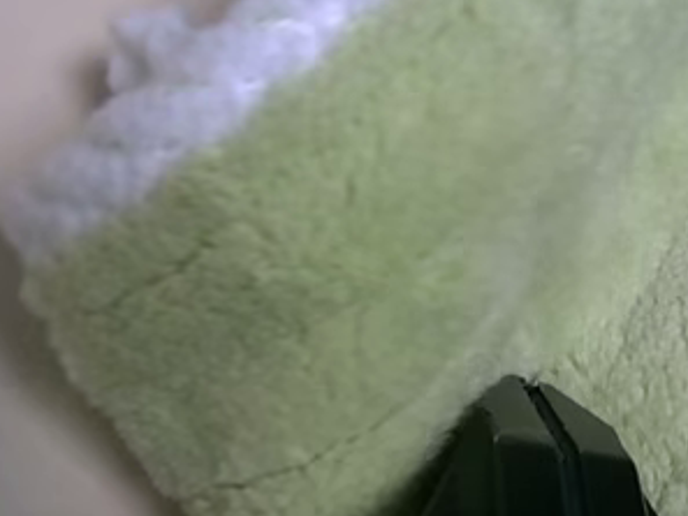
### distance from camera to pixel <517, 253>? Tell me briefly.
Measured from the camera, pixel <517, 253> is 124 millimeters away.

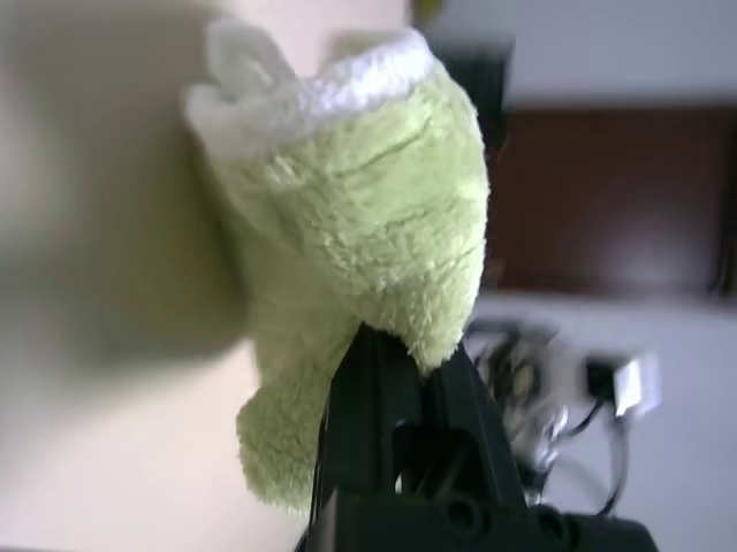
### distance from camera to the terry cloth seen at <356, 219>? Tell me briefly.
Measured from the camera, the terry cloth seen at <356, 219> is 89 millimeters away.

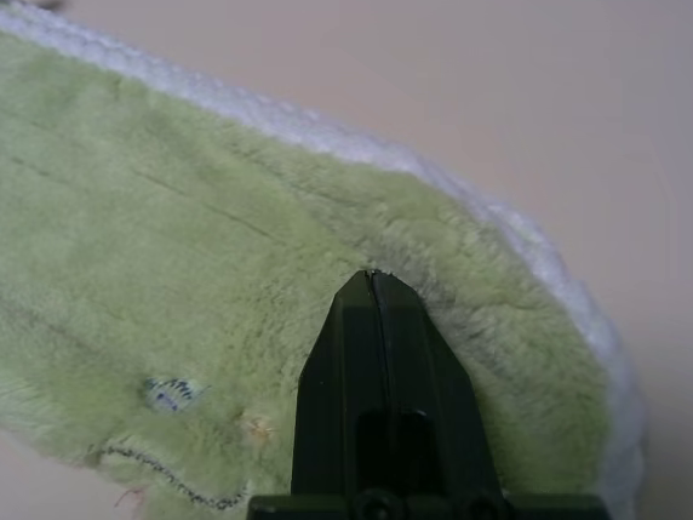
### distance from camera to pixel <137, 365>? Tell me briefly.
Measured from the camera, pixel <137, 365> is 128 millimeters away.

